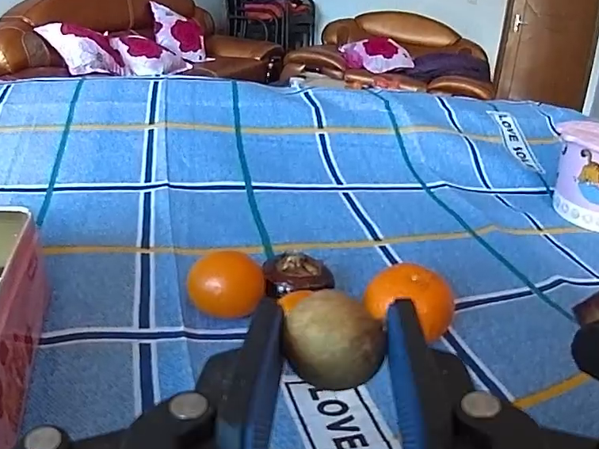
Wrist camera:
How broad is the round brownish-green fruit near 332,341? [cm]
2.5 centimeters.
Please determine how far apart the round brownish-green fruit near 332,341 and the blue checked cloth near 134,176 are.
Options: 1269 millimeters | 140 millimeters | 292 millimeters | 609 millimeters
292 millimeters
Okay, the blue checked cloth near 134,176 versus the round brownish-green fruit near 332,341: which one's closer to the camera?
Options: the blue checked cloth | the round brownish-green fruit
the round brownish-green fruit
